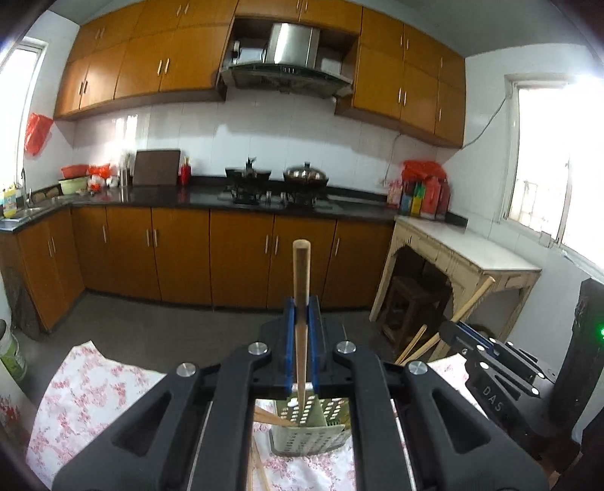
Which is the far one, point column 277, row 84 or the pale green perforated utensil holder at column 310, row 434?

Point column 277, row 84.

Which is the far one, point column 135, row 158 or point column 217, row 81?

Point column 135, row 158.

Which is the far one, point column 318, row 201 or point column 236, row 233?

Point column 318, row 201.

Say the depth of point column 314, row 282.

About 1.54 m.

